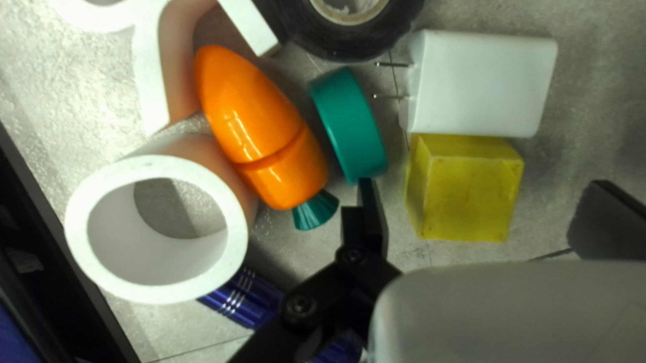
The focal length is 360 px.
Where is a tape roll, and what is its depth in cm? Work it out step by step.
Location: (335, 90)
Edge pixels: (328, 134), (372, 116)
Apparent size = √((372 - 328)² + (134 - 116)²) = 48 px
Real size ≈ 1.9 cm
Depth = focal length · real size / apparent size = 360 · 1.9 / 48 = 14.2 cm
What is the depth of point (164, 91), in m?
0.119
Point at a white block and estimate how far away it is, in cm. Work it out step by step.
Location: (481, 73)
Edge pixels: (409, 80), (547, 90)
Apparent size = √((547 - 409)² + (90 - 80)²) = 138 px
Real size ≈ 5.4 cm
Depth = focal length · real size / apparent size = 360 · 5.4 / 138 = 14.1 cm
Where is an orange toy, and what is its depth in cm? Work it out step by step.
Location: (261, 130)
Edge pixels: (203, 47), (308, 199)
Apparent size = √((308 - 203)² + (199 - 47)²) = 185 px
Real size ≈ 7.0 cm
Depth = focal length · real size / apparent size = 360 · 7.0 / 185 = 13.6 cm
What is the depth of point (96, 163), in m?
0.165
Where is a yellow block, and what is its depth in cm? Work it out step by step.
Location: (465, 168)
Edge pixels: (460, 240), (466, 136)
Apparent size = √((466 - 460)² + (240 - 136)²) = 104 px
Real size ≈ 4.5 cm
Depth = focal length · real size / apparent size = 360 · 4.5 / 104 = 15.6 cm
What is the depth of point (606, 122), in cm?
17.5
